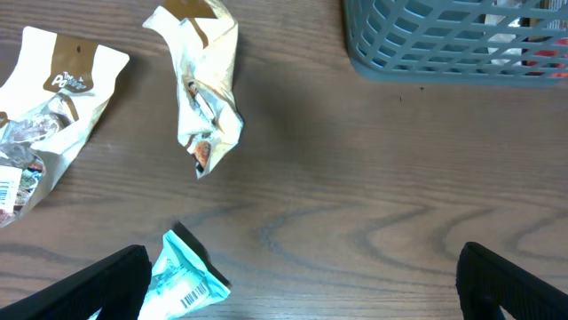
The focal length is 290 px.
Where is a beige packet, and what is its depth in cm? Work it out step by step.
Position in the image: (42, 101)
Opposite edges: (3, 226), (78, 39)
Apparent span = sqrt((78 - 3)^2 + (226 - 39)^2) = 201 px
Actual span ≈ 20.5 cm
Depth = focal length * actual span / apparent span = 290 * 20.5 / 201 = 29.6 cm
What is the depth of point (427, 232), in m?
0.338
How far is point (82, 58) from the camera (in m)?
0.315
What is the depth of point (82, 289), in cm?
7.0
